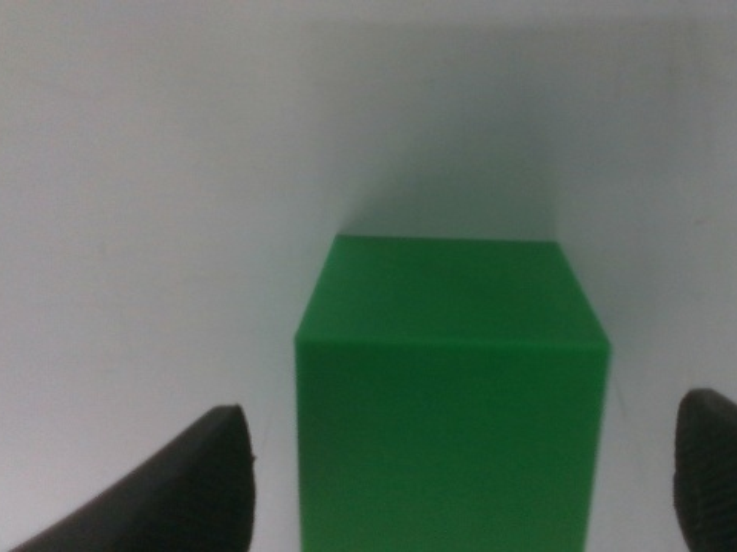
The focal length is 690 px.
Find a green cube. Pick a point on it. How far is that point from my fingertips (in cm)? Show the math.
Where the fingertips would meet: pixel (469, 457), depth ≈ 11.9 cm
Green cube: pixel (450, 391), depth ≈ 11.2 cm
Ahead = object depth - fingertip depth = 11.2 - 11.9 = -0.7 cm
Right of the fingertips ≈ -0.3 cm
Down from the fingertips ≈ -1.3 cm
Distance = sqrt(ahead^2 + right^2 + down^2) = sqrt((-0.7)^2 + (-0.3)^2 + (-1.3)^2) = 1.5 cm
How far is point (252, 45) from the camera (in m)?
0.140
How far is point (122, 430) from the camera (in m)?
0.167
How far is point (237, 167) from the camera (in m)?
0.148
